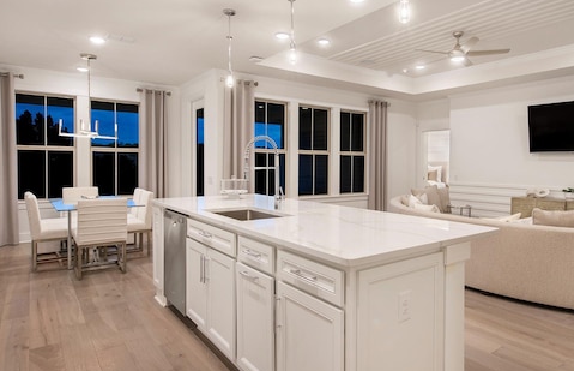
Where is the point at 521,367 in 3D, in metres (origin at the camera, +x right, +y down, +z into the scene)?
(1.45, 1.13, 2.38)

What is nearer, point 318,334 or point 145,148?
point 318,334

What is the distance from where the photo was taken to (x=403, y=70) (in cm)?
728

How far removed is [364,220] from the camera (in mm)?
2407

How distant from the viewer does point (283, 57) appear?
6.29m

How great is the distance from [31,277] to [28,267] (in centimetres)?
55

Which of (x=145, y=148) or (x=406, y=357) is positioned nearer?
(x=406, y=357)

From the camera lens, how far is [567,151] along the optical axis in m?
6.31

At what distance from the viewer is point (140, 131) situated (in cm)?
755

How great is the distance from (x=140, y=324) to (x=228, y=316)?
1200mm

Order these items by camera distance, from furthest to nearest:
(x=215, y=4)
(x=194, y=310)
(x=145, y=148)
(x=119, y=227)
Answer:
(x=145, y=148)
(x=119, y=227)
(x=215, y=4)
(x=194, y=310)

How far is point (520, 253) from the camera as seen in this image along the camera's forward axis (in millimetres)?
3467

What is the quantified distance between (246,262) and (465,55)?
4.01 meters

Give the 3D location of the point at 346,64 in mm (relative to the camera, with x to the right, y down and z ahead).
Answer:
(1023, -2035, 6914)

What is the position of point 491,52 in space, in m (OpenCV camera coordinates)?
(2.42, -1.57, 4.72)

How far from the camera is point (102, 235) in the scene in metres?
4.66

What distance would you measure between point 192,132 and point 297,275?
622 cm

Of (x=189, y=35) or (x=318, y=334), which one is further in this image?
(x=189, y=35)

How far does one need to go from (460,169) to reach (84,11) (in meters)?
6.77

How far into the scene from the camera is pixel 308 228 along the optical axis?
7.01ft

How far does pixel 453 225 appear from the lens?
221 centimetres

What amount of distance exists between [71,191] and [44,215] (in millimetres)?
1134

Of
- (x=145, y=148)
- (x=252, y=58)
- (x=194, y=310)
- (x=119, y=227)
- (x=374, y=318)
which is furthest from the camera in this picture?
(x=145, y=148)
